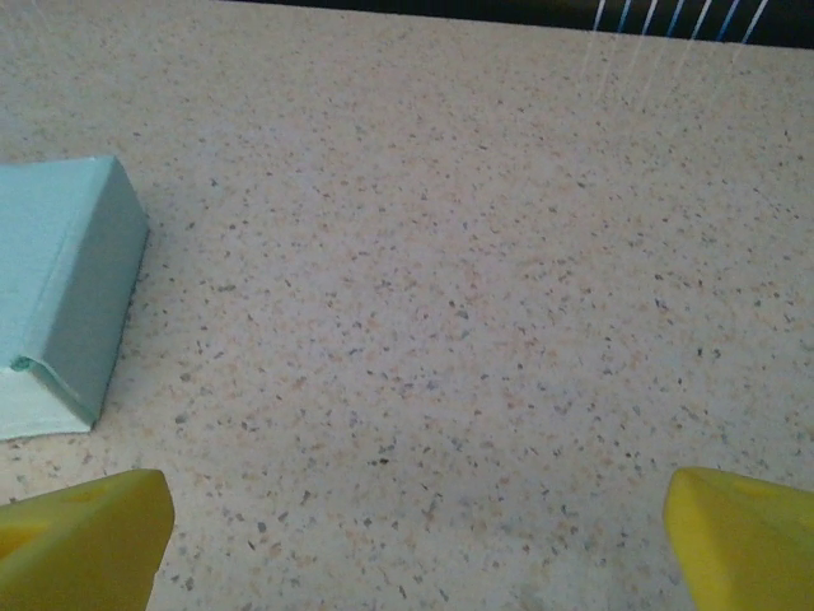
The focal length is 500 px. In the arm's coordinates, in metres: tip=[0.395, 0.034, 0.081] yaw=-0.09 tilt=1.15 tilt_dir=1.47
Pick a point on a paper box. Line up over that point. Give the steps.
Paper box: pixel (64, 287)
Going straight down, the gripper lands at: (410, 577)
Offset right in the image ~ -0.118 m
Offset up in the image ~ 0.079 m
Image right, in the arm's axes = (cos(yaw), sin(yaw)) = (cos(-0.09), sin(-0.09)) = (0.996, -0.090)
Image up, in the arm's axes = (-sin(yaw), cos(yaw)) = (0.090, 0.996)
Move = offset right * image right + offset up * image up = -0.118 * (0.996, -0.090) + 0.079 * (0.090, 0.996) = (-0.110, 0.089) m
New position = tip + move = (0.395, 0.034) + (-0.110, 0.089) = (0.285, 0.123) m
Distance to move = sqrt((-0.110)**2 + 0.089**2) = 0.141 m
Lined up to begin with (within 0.02 m)? 0.141 >= 0.02, so no
